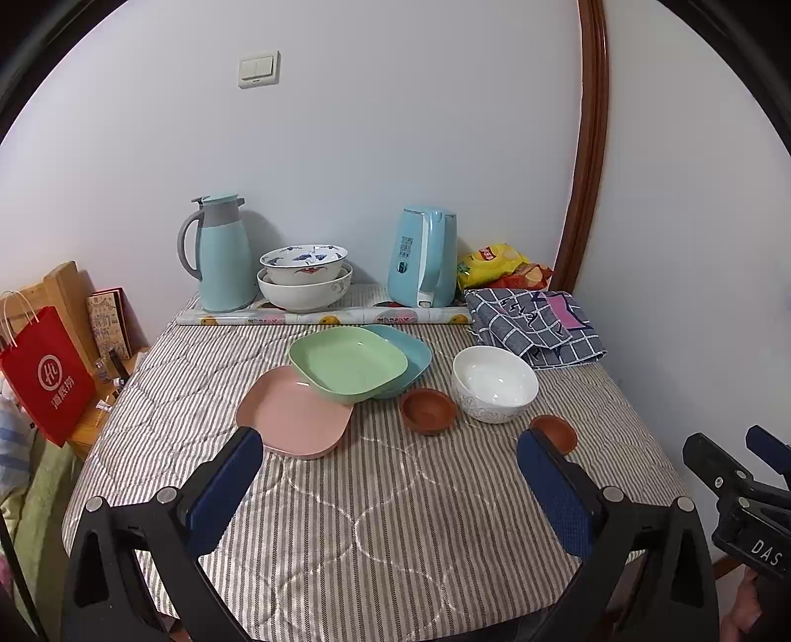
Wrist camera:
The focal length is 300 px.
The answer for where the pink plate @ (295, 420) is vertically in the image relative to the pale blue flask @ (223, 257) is down.
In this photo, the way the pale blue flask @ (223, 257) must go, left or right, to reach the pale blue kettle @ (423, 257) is right.
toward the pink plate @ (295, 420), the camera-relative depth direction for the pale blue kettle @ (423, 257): closer
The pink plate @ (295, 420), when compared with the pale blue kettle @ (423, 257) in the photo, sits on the left.
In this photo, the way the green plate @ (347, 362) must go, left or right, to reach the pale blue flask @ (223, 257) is left.
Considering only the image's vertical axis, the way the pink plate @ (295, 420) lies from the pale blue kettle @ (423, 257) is down.
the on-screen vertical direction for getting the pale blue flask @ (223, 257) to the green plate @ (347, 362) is down
